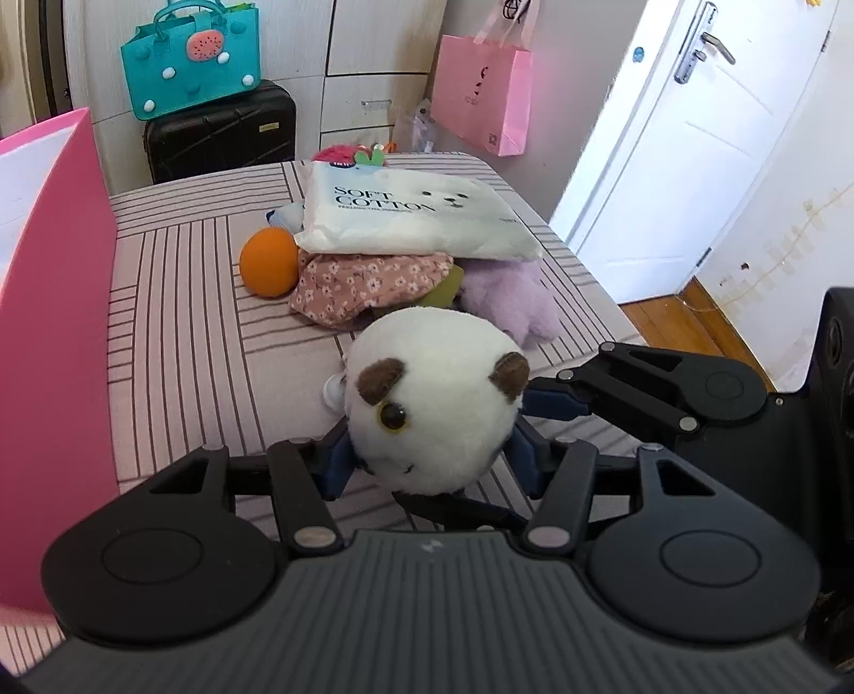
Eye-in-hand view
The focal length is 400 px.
the round white plush toy width (real):
5.9 centimeters.
farther target (the black suitcase, the round white plush toy):
The black suitcase.
